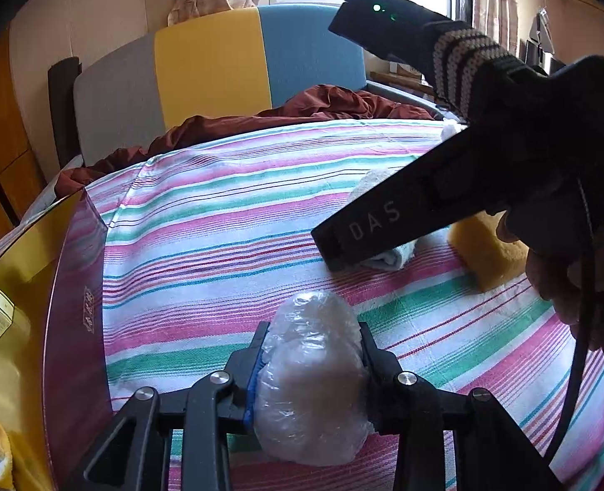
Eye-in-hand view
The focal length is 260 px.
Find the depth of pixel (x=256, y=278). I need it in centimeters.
about 15.3 cm

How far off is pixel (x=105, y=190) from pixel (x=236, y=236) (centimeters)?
about 26.9 cm

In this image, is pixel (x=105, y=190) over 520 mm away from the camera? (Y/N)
N

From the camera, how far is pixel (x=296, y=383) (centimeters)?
about 7.4 cm

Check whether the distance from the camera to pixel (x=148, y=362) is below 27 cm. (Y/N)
Y

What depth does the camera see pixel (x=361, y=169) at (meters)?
about 0.255 m

